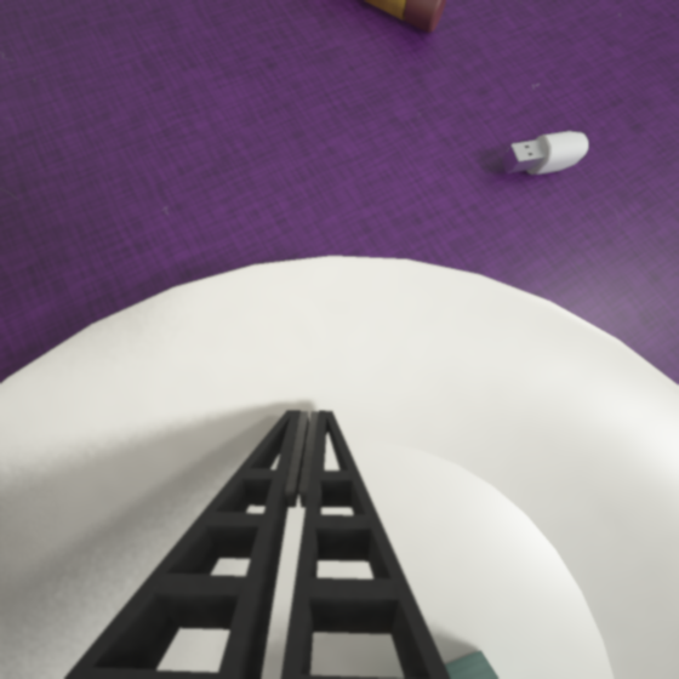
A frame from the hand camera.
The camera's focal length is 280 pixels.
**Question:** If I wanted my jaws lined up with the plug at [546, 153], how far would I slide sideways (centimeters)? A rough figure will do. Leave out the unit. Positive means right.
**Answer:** 9

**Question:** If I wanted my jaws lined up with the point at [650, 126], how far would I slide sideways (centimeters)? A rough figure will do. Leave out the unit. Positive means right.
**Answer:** 15

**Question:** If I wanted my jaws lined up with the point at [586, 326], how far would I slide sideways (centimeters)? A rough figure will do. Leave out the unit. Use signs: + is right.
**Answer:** 8

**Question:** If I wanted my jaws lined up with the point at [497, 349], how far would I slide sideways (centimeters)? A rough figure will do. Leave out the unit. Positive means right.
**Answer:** 6

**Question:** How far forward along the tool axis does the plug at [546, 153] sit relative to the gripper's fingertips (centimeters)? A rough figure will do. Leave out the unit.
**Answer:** 7

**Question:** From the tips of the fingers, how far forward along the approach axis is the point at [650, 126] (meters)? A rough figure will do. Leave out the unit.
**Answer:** 0.10

